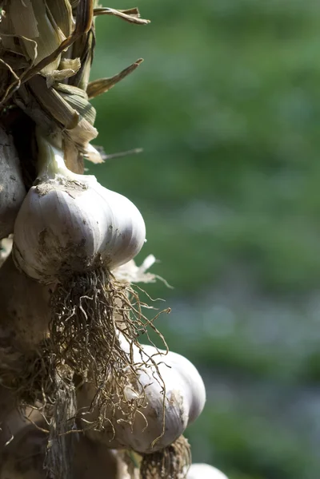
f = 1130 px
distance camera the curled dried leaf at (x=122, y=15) 0.511 metres
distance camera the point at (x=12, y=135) 0.509 metres
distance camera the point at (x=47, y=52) 0.489 metres
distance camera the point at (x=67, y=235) 0.470 metres
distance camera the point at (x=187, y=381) 0.536 metres
